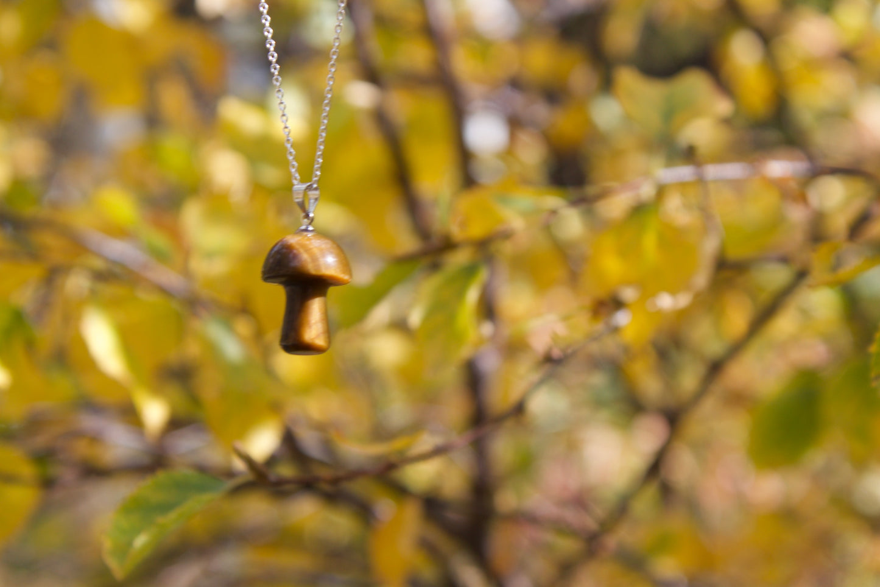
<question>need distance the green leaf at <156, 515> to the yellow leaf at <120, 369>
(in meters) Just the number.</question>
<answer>0.05</answer>
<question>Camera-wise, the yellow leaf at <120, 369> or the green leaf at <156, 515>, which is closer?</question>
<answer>green leaf</answer>
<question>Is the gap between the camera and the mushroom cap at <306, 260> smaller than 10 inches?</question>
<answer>Yes.</answer>
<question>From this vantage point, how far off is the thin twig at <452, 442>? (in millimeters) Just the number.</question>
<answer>205</answer>
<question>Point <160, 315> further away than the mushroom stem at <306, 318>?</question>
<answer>Yes.</answer>
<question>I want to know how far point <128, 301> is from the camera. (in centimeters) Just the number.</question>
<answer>25</answer>
